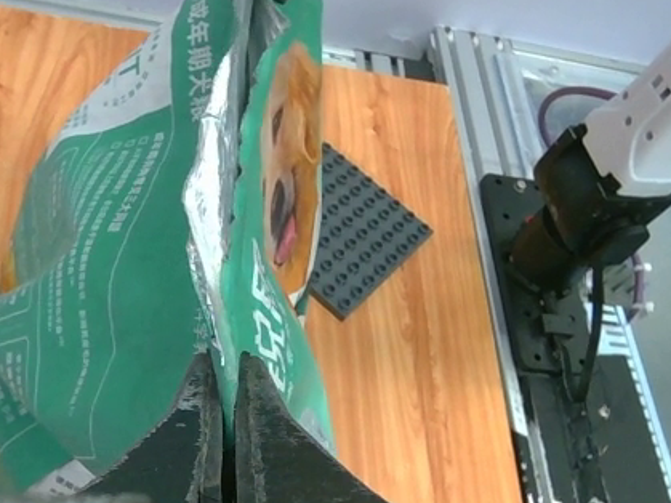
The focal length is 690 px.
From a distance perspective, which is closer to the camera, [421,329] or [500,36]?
[421,329]

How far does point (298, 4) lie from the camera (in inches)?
9.15

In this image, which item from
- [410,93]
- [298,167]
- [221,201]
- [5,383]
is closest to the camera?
[221,201]

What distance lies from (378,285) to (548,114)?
328 mm

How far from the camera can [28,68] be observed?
59.0cm

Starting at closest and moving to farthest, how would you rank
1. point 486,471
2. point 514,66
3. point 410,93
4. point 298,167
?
point 298,167, point 486,471, point 410,93, point 514,66

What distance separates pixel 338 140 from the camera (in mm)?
658

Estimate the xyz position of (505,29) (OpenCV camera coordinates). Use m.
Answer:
(0.185, -0.246, 0.818)

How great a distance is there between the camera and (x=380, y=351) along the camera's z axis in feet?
1.787

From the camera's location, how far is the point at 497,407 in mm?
550

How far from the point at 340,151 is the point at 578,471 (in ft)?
1.090

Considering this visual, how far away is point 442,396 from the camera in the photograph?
1.773ft

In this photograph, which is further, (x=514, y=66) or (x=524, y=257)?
(x=514, y=66)

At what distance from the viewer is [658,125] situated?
0.469m

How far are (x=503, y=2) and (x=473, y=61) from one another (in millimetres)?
70

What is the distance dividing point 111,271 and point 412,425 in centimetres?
36.3

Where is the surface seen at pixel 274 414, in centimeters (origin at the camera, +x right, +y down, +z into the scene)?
(-1.0, 2.6, 10.8)

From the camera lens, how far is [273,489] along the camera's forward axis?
78mm

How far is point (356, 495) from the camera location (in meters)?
0.079

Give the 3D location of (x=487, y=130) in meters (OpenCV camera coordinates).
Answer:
(0.149, -0.120, 0.729)

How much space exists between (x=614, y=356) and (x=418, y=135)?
0.265 meters

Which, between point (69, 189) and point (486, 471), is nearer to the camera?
point (69, 189)

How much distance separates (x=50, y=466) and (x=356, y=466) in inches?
11.94
